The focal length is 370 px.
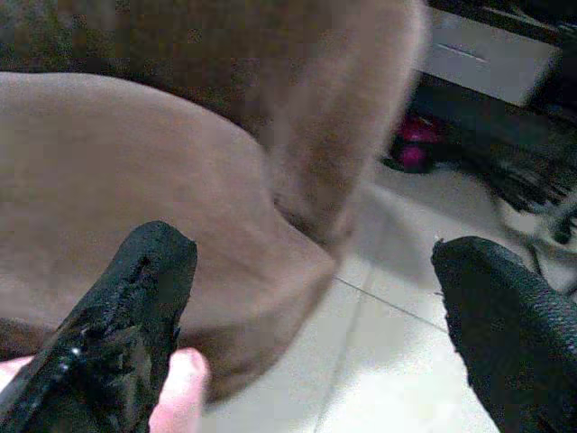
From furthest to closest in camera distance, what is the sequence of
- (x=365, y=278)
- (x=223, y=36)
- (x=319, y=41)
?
(x=365, y=278) > (x=223, y=36) > (x=319, y=41)

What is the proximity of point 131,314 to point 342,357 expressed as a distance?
81.7 centimetres

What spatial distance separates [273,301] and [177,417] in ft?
0.517

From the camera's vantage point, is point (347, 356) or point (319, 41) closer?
point (319, 41)

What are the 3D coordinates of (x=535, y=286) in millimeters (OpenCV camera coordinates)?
(48, 14, 70)

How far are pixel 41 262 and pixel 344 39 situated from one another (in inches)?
17.10

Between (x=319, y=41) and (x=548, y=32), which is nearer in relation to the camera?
(x=319, y=41)

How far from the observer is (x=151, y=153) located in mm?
524

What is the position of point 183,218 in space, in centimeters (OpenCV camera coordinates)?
(-12.9, 0.6, 44.8)

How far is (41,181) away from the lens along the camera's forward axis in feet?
1.414

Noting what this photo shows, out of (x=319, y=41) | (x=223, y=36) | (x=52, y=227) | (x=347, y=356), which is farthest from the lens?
(x=347, y=356)

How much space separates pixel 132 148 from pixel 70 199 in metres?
0.130

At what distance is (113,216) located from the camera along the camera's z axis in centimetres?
41.9

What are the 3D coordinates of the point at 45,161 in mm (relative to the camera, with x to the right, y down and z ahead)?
(-306, -66, 456)

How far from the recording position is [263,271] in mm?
443

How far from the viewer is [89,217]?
0.410 metres

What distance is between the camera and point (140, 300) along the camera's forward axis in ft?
0.213

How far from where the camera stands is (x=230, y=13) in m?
0.643

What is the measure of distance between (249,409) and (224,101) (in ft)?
1.909

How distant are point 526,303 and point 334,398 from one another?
2.478 feet

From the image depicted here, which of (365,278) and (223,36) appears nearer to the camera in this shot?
(223,36)

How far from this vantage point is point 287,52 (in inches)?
22.51

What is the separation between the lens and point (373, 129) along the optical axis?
1.369 feet
